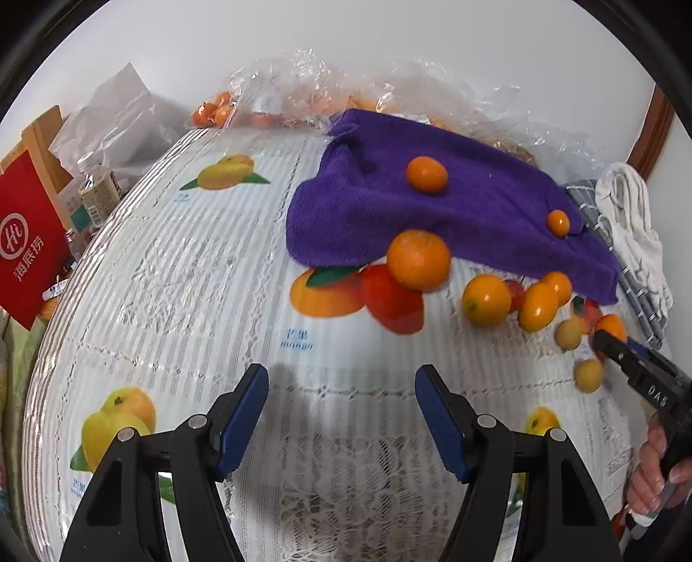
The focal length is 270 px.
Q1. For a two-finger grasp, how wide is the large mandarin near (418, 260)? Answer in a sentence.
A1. The physical width of the large mandarin near (418, 260) comes out to 4.0 cm.

